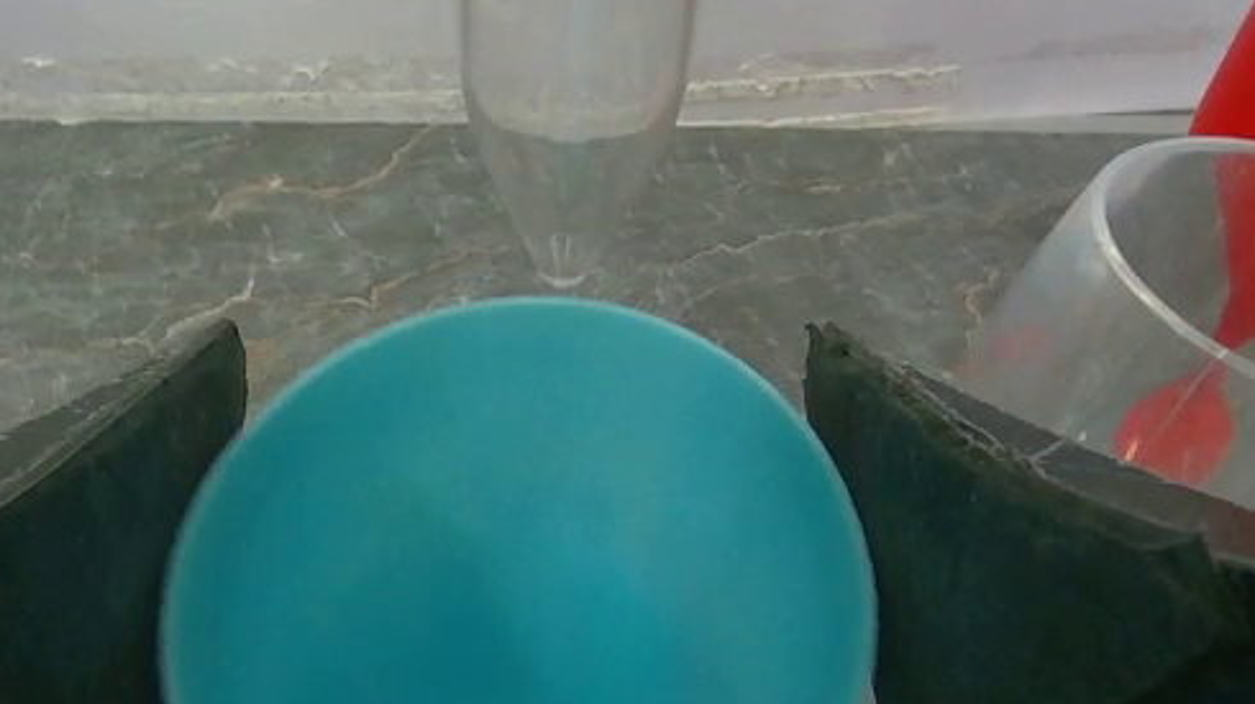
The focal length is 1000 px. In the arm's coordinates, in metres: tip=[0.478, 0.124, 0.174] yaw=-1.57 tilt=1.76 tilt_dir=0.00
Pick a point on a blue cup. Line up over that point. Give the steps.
Blue cup: pixel (518, 582)
Where the gripper would land: (520, 351)
Gap right in the image ≈ 0.000 m
Gap up in the image ≈ -0.029 m
Image right, in the arm's axes = (cos(yaw), sin(yaw)) = (cos(-1.57), sin(-1.57)) = (0.001, -1.000)
Image up, in the arm's axes = (-sin(yaw), cos(yaw)) = (1.000, 0.001)
Move = gap right × image right + gap up × image up = 0.000 × (0.001, -1.000) + (-0.029) × (1.000, 0.001) = (-0.029, 0.000) m
Target = tip + move = (0.478, 0.124) + (-0.029, 0.000) = (0.449, 0.124) m
Distance to move = √((-0.029)² + 0.000²) = 0.029 m
Lined up before moving (within 0.02 m)? 0.029 ≥ 0.02, so no
